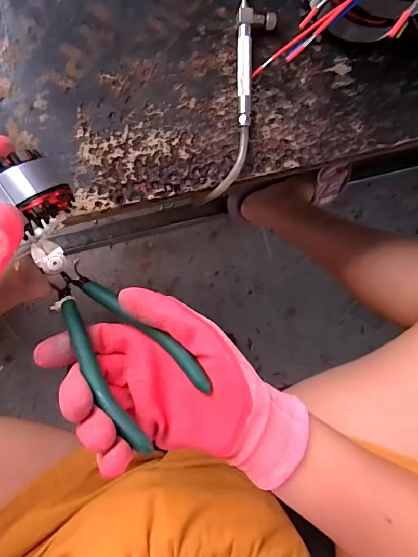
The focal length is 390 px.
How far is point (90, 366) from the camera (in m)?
0.245
